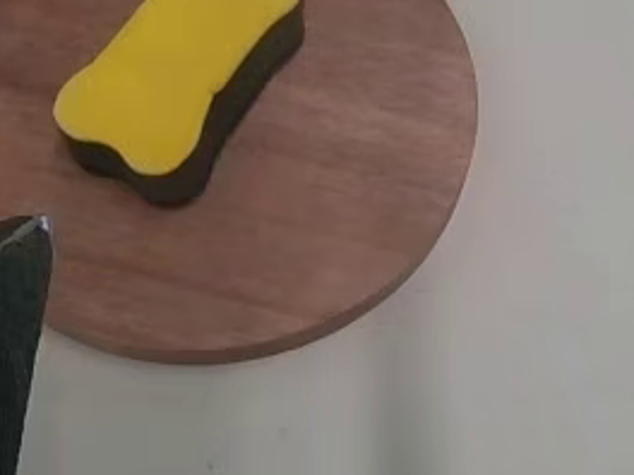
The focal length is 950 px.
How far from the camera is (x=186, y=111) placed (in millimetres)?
222

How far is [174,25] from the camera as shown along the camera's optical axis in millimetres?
232

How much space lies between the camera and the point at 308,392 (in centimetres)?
22.3

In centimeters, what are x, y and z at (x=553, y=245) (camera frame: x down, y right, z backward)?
(0.2, 5.9, -23.8)

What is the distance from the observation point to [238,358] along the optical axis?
0.734ft

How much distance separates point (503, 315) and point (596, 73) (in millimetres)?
78

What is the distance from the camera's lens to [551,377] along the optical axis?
224 mm

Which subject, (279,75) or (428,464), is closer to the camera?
(428,464)

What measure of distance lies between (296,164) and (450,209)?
0.040 meters

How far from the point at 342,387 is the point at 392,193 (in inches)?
1.93

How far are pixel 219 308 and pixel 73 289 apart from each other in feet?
0.116

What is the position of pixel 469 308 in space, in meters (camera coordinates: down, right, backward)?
(0.017, 0.037, -0.231)

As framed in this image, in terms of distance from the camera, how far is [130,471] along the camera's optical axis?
0.709 ft

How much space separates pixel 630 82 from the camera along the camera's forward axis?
0.259 meters

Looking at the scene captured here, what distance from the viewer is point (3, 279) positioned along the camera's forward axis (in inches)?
3.47

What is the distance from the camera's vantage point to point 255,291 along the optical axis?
225 mm

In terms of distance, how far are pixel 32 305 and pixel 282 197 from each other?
0.140 metres

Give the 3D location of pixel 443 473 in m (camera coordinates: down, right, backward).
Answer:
(0.052, 0.028, -0.216)

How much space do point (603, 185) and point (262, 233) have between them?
0.292ft
